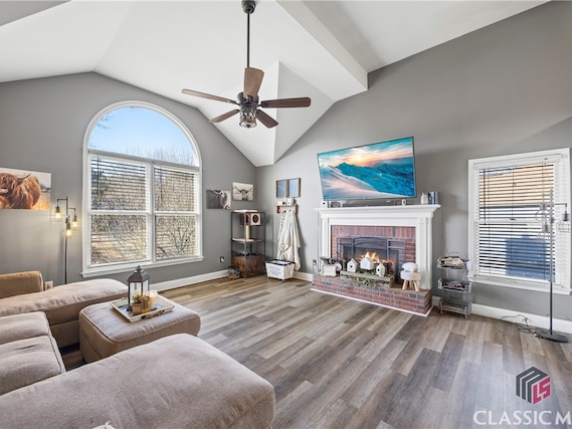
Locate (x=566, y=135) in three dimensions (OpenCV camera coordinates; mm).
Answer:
(3135, -890, 3010)

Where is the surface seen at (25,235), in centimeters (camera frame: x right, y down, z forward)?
(-328, 27, 311)

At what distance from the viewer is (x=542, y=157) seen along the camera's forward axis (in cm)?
313

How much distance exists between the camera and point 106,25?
2741 mm

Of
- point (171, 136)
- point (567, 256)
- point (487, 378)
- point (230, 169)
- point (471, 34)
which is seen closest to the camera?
point (487, 378)

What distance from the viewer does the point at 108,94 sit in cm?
384

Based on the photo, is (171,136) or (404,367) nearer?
(404,367)

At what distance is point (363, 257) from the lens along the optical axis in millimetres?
4453

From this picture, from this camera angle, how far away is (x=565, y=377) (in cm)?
219

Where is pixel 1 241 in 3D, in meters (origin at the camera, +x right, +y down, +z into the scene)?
(-3.41, 0.33, 2.95)

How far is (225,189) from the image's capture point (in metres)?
5.48

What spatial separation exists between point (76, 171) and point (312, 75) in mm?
3762

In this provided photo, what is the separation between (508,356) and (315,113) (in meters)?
4.36

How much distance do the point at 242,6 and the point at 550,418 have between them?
168 inches

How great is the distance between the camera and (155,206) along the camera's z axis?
14.6ft

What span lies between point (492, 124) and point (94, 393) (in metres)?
4.64

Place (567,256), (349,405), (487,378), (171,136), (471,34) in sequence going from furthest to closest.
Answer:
(171,136)
(471,34)
(567,256)
(487,378)
(349,405)

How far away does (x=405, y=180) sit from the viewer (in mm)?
3817

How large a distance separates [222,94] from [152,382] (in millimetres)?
4381

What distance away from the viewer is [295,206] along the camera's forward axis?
5.40m

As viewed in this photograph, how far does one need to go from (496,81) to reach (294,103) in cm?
274

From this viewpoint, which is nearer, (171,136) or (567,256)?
(567,256)

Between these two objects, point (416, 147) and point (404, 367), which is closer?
point (404, 367)
